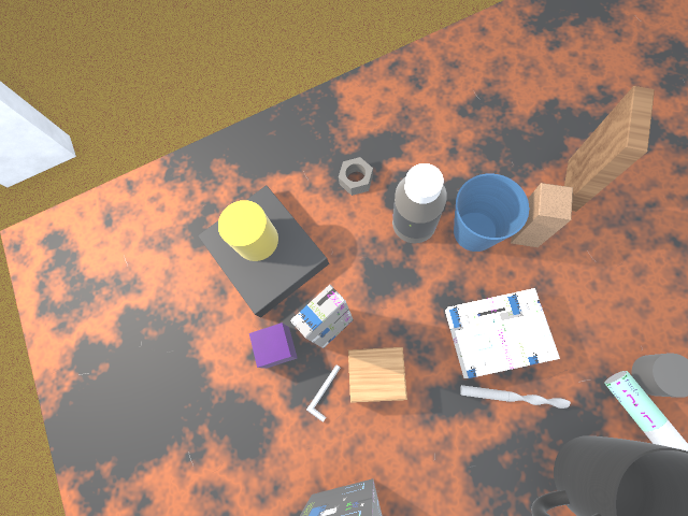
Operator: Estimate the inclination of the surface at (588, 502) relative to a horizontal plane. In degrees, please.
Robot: 88°
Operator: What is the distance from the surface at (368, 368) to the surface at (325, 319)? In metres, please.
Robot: 0.088m
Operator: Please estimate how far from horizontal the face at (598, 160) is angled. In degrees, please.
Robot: 90°
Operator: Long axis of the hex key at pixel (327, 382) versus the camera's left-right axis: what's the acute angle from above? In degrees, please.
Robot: 56°
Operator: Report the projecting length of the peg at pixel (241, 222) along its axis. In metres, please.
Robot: 0.047m
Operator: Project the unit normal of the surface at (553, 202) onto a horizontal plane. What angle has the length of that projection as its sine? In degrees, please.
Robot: 0°
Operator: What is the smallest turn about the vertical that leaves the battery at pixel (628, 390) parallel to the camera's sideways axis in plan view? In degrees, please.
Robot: 58°
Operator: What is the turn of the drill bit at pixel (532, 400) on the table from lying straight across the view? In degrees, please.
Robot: 7°
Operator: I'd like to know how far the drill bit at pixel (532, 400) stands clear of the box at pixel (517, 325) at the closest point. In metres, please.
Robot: 0.006m
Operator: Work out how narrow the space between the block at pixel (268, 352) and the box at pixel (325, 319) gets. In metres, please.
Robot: 0.019m
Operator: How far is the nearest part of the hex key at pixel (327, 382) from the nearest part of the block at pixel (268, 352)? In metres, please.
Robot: 0.034m
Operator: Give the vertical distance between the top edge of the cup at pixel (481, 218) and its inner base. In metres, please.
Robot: 0.062m
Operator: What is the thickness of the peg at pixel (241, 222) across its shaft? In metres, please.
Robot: 0.043m
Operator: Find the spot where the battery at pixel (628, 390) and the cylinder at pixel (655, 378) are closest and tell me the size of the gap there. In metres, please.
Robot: 0.004m
